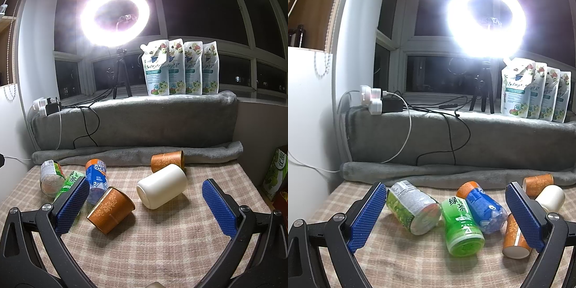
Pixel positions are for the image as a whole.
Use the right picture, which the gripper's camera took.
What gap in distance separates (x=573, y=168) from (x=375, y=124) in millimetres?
688

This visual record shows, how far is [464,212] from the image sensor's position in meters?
0.278

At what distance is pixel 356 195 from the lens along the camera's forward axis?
38.3 centimetres

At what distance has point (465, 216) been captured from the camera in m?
0.266

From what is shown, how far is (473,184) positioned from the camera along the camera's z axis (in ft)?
1.149

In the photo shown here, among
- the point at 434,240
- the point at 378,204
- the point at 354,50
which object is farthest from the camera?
the point at 354,50

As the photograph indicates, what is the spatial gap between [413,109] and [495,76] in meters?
0.806

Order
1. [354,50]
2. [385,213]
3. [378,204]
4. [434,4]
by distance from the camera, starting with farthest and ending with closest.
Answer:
[434,4] → [354,50] → [385,213] → [378,204]

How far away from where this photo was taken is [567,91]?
44.6cm

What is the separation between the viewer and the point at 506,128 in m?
0.411

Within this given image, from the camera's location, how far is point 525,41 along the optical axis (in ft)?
3.007

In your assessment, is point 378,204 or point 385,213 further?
point 385,213

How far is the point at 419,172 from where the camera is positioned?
1.442ft

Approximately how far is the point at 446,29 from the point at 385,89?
614mm

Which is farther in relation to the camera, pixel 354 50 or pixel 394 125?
pixel 354 50

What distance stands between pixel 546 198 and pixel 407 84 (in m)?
1.124

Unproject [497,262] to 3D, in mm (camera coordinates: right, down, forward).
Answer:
(111, 213, 213)

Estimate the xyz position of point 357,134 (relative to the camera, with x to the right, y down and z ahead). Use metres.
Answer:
(-0.225, -0.027, 0.452)

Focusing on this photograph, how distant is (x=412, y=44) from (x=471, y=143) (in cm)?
92.7

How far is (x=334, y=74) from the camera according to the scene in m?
0.401

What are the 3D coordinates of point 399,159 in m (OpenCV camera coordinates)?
(-0.094, 0.045, 0.467)

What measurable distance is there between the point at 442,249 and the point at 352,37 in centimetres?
67.1

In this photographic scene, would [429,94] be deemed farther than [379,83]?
Yes
